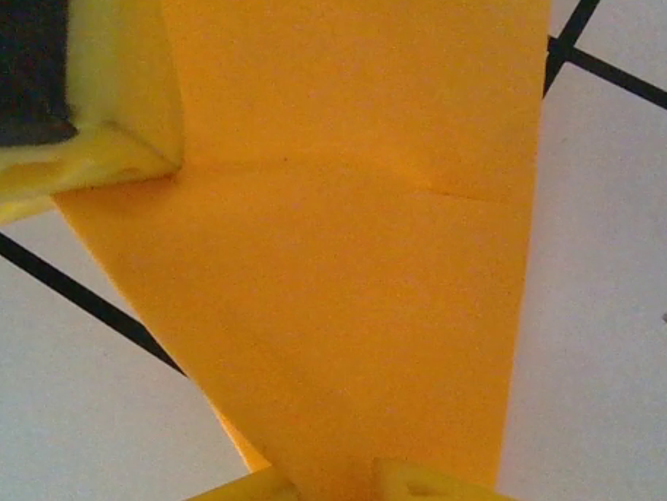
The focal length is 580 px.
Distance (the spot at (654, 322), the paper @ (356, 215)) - 6 centimeters
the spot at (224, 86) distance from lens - 12 centimeters
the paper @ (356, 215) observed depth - 11 centimeters
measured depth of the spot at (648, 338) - 11 centimeters
